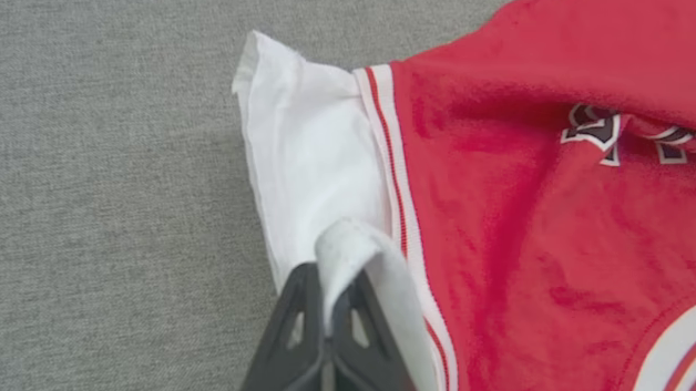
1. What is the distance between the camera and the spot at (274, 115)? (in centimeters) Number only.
15.7
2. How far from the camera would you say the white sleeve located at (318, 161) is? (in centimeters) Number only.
15.8
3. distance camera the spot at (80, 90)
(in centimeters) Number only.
19.9
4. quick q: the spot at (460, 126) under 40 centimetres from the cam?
Yep.
